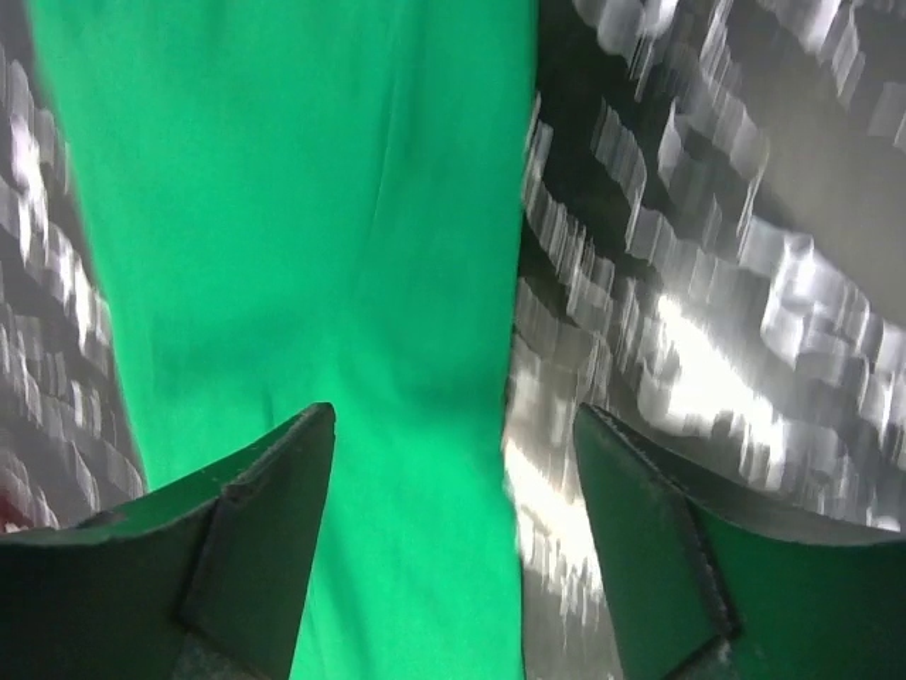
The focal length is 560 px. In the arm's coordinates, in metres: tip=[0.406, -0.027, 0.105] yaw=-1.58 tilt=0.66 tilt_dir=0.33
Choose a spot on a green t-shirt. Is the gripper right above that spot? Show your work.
Green t-shirt: at (285, 213)
Spot straight below the gripper: (510, 337)
Error right in the picture ≈ -0.099 m
Error up in the picture ≈ 0.052 m
Picture right, in the arm's axes = (cos(yaw), sin(yaw)) = (cos(-1.58), sin(-1.58)) = (-0.009, -1.000)
Picture up, in the arm's axes = (-sin(yaw), cos(yaw)) = (1.000, -0.009)
Move = error right · picture right + error up · picture up = -0.099 · (-0.009, -1.000) + 0.052 · (1.000, -0.009) = (0.053, 0.099) m
Goal = tip + move = (0.406, -0.027) + (0.053, 0.099) = (0.459, 0.072) m
Distance to move = √(0.053² + 0.099²) = 0.112 m
Lined up (within 0.02 m)? 0.112 ≥ 0.02, so no
